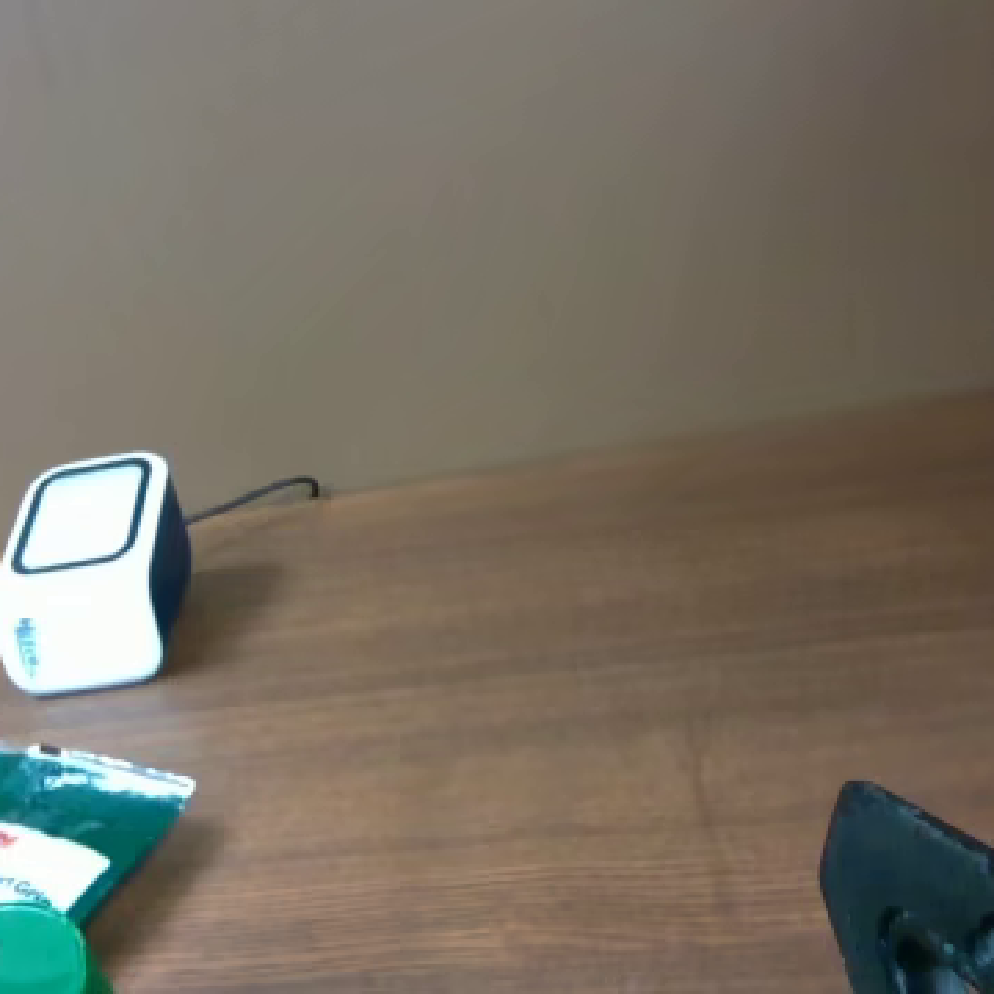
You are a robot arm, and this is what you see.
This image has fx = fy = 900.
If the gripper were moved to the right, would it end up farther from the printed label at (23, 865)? Yes.
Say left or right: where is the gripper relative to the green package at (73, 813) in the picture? Right.
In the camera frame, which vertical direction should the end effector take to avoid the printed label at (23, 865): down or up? Up.
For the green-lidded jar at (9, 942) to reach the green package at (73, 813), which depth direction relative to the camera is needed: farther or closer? Farther.
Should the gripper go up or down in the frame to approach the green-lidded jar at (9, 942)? Down.
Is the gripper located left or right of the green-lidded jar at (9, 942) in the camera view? Right.
